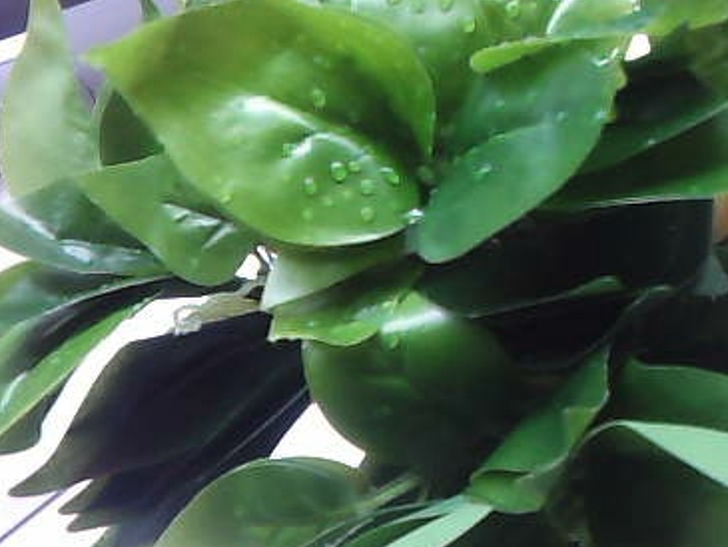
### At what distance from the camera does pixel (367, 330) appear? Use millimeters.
The camera is 187mm from pixel (367, 330).

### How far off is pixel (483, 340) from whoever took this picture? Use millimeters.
About 178mm.

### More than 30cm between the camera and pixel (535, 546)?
no

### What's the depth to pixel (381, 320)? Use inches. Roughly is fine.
I'd say 7in.

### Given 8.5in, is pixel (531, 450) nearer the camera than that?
yes

